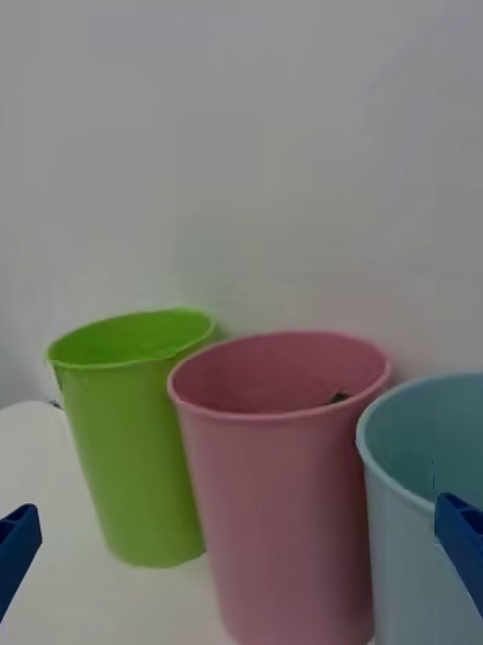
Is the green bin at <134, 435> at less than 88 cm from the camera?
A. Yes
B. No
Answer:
A. Yes
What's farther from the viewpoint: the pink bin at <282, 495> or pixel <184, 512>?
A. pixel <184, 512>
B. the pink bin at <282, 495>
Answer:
A. pixel <184, 512>
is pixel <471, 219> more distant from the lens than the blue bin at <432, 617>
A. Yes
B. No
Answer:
A. Yes
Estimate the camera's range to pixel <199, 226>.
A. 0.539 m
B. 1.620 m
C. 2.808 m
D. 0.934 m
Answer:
A. 0.539 m
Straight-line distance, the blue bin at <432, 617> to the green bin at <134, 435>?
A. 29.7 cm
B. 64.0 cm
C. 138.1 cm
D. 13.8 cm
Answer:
A. 29.7 cm
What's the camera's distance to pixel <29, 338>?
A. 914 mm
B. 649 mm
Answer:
A. 914 mm
